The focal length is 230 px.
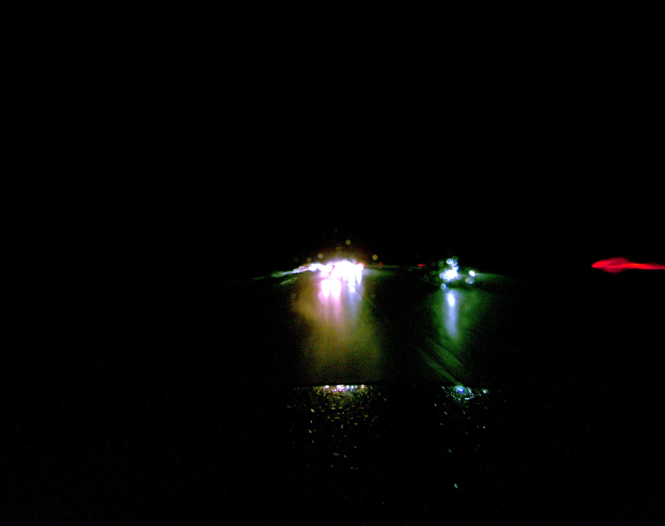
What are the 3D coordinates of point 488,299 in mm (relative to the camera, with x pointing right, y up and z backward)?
(6368, -1384, -9612)

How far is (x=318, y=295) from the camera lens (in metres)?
12.4

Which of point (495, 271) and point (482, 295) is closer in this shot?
point (482, 295)

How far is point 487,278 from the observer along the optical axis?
19407mm

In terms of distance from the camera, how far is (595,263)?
27459 millimetres

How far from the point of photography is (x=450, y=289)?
12984mm

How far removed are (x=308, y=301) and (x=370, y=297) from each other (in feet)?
9.73

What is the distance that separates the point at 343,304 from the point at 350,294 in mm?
2804

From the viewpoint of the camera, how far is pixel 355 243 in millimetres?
76602

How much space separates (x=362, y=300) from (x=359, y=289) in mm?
4147

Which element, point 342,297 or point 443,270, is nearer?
point 342,297

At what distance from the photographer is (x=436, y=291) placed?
12339mm

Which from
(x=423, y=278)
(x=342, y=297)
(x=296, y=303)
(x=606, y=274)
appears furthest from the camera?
(x=423, y=278)

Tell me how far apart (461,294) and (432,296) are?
1.58 metres

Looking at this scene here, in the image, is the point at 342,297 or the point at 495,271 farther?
the point at 495,271

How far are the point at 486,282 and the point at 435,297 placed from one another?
8.24 meters

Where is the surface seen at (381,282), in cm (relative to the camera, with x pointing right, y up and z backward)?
(392, -137, -1922)

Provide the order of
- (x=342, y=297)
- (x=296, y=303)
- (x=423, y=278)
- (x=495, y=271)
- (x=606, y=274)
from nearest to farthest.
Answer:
(x=296, y=303), (x=342, y=297), (x=606, y=274), (x=423, y=278), (x=495, y=271)

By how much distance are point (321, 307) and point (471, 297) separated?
670 cm

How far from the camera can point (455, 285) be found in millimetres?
14810

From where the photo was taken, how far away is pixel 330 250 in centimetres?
7668

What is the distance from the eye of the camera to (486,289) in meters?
12.5

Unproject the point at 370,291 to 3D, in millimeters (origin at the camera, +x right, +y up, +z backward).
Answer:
(2095, -1488, -13282)
